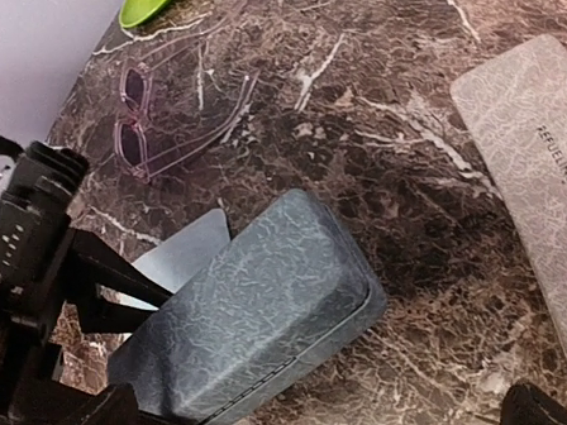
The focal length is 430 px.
**Question:** So how far is the point at <123, 186> from the point at <180, 319> (inches)?
**Answer:** 10.2

**Question:** Work out whether the point at <180, 319> or the point at <271, 313> is the more distant one.
**Answer:** point at <180, 319>

**Question:** Tell me how far into the scene the point at <392, 221> sits, measured from the camera. Measure in inches.
**Answer:** 9.3

**Question:** Which is further into the scene, the point at <292, 82> or the point at <123, 186>?
**Answer:** point at <123, 186>

**Question:** I'd like to know the distance between the point at <292, 82> and the point at <170, 294>. Measure in inches.
**Answer:** 7.2

**Question:** So how far away from us is the point at <170, 294> in this picture (inches)?
**Answer:** 8.8

**Question:** Could you estimate how far the point at <348, 149> is from the camera (inches)?
**Answer:** 10.6

